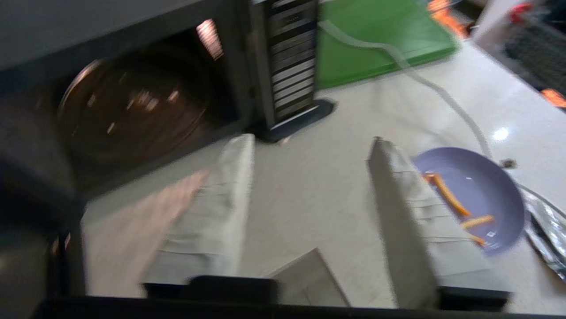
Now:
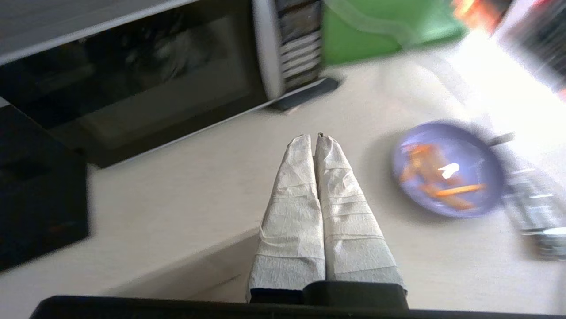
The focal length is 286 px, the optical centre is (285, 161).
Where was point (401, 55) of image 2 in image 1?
[396, 71]
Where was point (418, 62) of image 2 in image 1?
[414, 77]
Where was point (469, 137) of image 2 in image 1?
[476, 162]
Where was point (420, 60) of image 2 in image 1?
[416, 75]
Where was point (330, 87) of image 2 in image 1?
[324, 112]
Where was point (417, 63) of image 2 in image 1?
[413, 78]
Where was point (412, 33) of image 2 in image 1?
[404, 47]
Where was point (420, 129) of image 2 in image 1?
[427, 154]
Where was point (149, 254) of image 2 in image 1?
out of view
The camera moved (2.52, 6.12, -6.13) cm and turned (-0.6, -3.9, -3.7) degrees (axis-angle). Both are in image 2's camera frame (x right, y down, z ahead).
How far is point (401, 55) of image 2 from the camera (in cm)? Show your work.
Match in image 1: (396, 71)
Lens distortion: small
Corrected for the turn = (396, 71) rotated by (0.6, 3.9, 3.7) degrees = (425, 73)
Parallax in x = 425 - 401 = 24 px
Pixels from centre = 425 - 285 = 140 px
Depth = (focal length * move right - pixels from centre * move ahead) / parallax = (286 * 2.52 - 140 * (-6.13)) / 24 = (720.72 - (-858.2)) / 24 = 1578.92 / 24 = 65.8 cm
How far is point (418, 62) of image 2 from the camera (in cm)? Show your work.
Match in image 1: (414, 77)
Lens distortion: small
Corrected for the turn = (414, 77) rotated by (0.6, 3.9, 3.7) degrees = (444, 80)
Parallax in x = 444 - 418 = 26 px
Pixels from centre = 444 - 285 = 159 px
Depth = (focal length * move right - pixels from centre * move ahead) / parallax = (286 * 2.52 - 159 * (-6.13)) / 26 = (720.72 - (-974.67)) / 26 = 1695.39 / 26 = 65.2 cm
